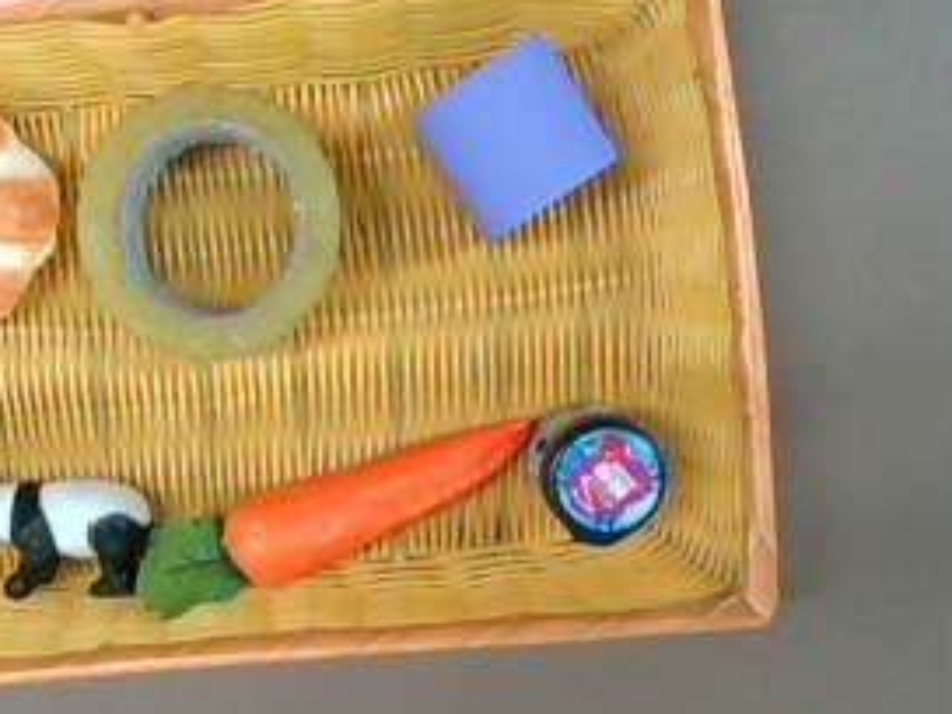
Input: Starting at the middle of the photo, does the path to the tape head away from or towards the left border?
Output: Towards.
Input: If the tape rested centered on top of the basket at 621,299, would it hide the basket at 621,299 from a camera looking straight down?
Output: No.
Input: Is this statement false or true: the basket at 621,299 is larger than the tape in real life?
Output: True.
